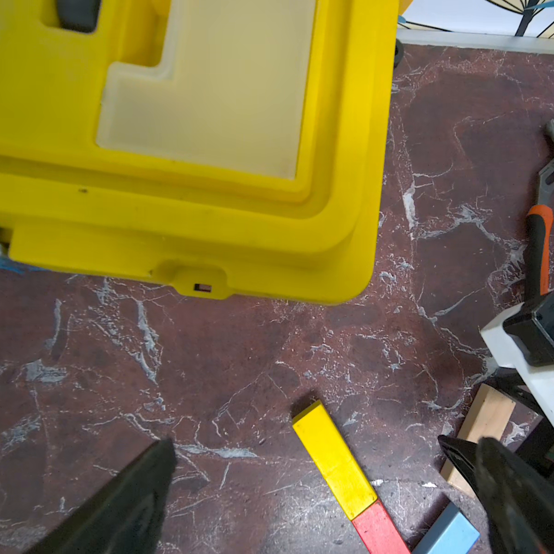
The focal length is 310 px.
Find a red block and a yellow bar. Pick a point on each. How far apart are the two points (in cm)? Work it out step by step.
Red block: at (375, 526), depth ~ 26.4 cm
Yellow bar: at (316, 431), depth ~ 26.4 cm
Offset across the image ~ 9.0 cm
Depth offset = 26.4 - 26.4 = 0.0 cm
Straight-line distance = sqrt(offset across the image**2 + depth offset**2) = sqrt(9.0**2 + 0.0**2) = 9.0 cm
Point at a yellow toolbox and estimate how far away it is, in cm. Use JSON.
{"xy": [165, 147], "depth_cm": 10.7}
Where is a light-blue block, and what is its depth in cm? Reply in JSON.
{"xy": [452, 535], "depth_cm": 27.1}
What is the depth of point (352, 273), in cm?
13.2
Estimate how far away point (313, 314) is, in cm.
28.7
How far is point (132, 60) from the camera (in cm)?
11.5
